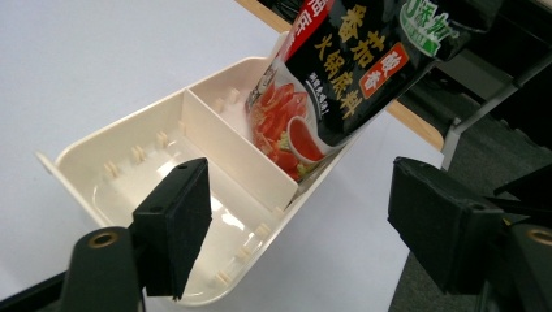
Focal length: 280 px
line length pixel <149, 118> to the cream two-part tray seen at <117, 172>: 5 centimeters
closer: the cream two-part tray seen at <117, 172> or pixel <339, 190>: The cream two-part tray seen at <117, 172>
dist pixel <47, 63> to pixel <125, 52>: 7 centimeters
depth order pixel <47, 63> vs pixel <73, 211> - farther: Pixel <47, 63>
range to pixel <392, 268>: 28 centimeters
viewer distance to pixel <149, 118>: 23 centimeters
